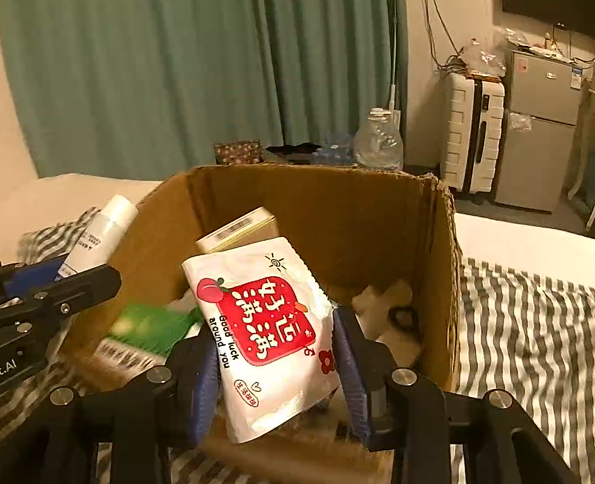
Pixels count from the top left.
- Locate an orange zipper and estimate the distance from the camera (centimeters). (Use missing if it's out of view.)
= missing
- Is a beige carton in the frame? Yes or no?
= yes
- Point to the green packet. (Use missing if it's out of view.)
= (x=153, y=329)
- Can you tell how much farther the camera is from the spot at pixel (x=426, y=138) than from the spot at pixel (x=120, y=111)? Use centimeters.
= 83.0
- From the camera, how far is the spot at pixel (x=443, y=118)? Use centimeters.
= 156.6
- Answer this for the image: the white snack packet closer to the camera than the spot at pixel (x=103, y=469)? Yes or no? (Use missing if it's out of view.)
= yes
